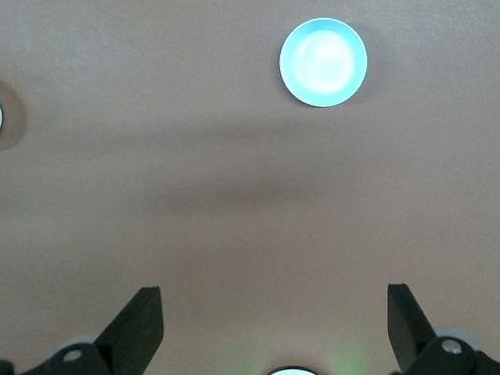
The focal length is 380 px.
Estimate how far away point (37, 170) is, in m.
0.631
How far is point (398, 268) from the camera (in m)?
0.635
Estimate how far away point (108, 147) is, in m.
0.615
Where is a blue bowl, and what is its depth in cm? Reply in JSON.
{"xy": [323, 63], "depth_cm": 56.1}
